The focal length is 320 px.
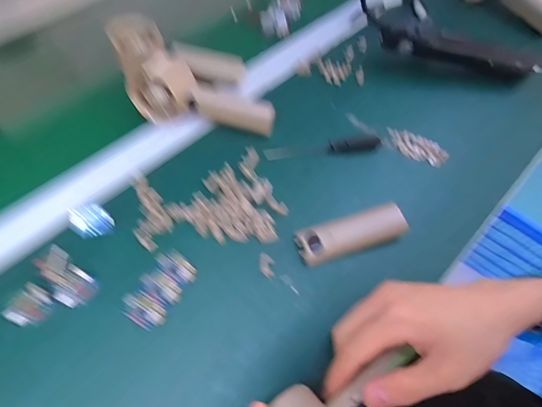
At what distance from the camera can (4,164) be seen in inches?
50.95

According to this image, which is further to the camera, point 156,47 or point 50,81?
point 50,81

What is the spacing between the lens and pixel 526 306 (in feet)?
0.749

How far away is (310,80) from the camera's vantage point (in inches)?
16.55

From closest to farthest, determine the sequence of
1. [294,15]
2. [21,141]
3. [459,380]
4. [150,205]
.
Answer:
[459,380] < [150,205] < [294,15] < [21,141]

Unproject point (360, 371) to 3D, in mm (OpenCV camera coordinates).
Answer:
(63, 118, 224)

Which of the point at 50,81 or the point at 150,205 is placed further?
the point at 50,81

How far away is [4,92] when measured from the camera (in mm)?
1222

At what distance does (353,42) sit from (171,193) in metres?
0.326

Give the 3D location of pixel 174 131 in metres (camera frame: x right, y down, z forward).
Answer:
(-0.114, -0.085, 0.376)

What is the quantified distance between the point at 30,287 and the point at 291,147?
29.0 cm

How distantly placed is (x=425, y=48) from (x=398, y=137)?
139 millimetres

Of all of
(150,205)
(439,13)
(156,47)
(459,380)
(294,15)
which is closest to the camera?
(459,380)

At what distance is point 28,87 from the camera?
1258mm

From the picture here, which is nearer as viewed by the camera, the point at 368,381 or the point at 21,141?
the point at 368,381

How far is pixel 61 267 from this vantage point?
0.285 metres

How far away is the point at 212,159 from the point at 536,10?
1.766ft

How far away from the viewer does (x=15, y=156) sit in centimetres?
131.8

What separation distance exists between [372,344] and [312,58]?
14.18 inches

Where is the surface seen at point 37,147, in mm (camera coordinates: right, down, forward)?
(-999, -239, 1358)

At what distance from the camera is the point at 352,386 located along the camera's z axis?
0.221 m

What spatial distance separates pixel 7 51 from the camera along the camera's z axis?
1166mm

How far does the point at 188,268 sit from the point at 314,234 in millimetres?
123
